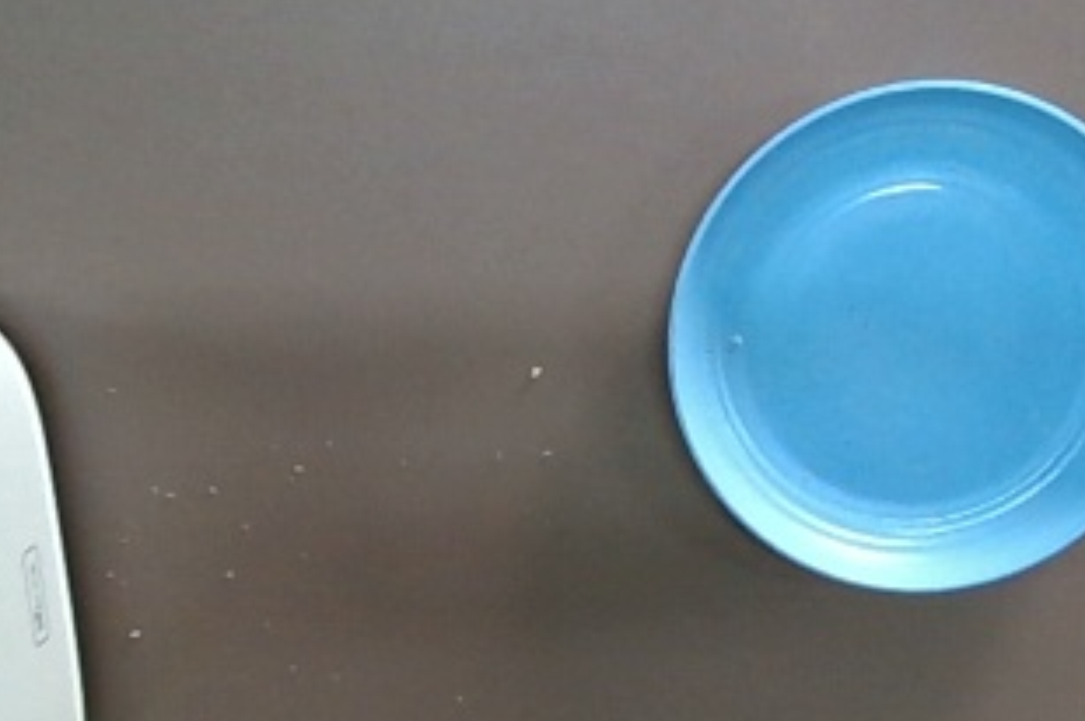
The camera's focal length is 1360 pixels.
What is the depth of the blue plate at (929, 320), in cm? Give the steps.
Real span ≈ 19.6 cm
Opposite edges: (929, 82), (929, 589)
Apparent span = 589 − 82 = 507 px
Distance = focal length × real span ÷ apparent span = 1360 × 19.6 ÷ 507 = 52.6 cm
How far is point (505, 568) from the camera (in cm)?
55.5
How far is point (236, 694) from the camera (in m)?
0.564
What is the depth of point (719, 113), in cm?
52.0
